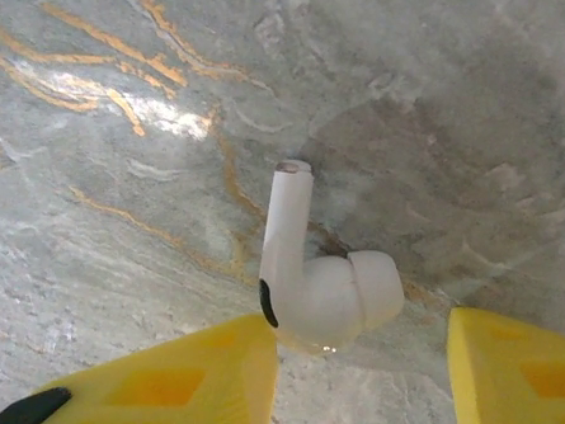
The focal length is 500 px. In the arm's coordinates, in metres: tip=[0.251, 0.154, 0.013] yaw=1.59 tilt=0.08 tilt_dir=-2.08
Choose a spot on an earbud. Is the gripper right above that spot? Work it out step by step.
Earbud: pixel (320, 302)
Going straight down, the gripper lands at: (363, 326)
Gap right in the image ≈ -0.006 m
Gap up in the image ≈ 0.017 m
Image right, in the arm's axes = (cos(yaw), sin(yaw)) = (cos(1.59), sin(1.59)) = (-0.019, 1.000)
Image up, in the arm's axes = (-sin(yaw), cos(yaw)) = (-1.000, -0.019)
Move = gap right × image right + gap up × image up = -0.006 × (-0.019, 1.000) + 0.017 × (-1.000, -0.019) = (-0.017, -0.006) m
Target = tip + move = (0.251, 0.154) + (-0.017, -0.006) = (0.234, 0.148) m
Distance to move = √((-0.017)² + (-0.006)²) = 0.018 m
Lined up (within 0.02 m)? 0.018 < 0.02, so yes
